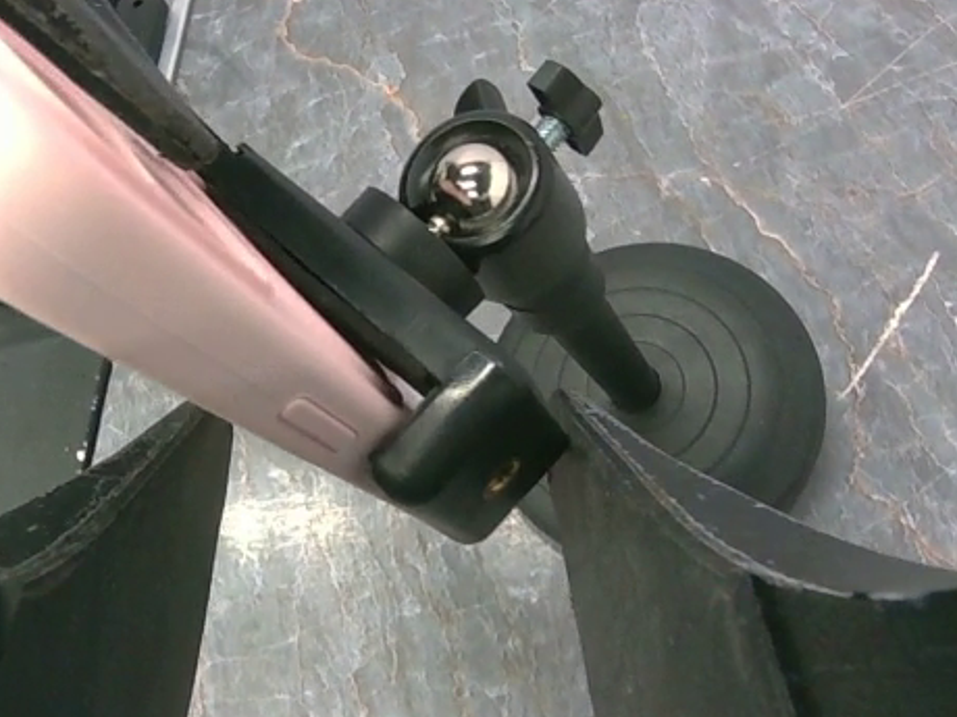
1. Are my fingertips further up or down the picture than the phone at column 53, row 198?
down
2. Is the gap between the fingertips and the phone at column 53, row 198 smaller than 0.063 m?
no
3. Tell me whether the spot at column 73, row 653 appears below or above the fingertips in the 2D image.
below
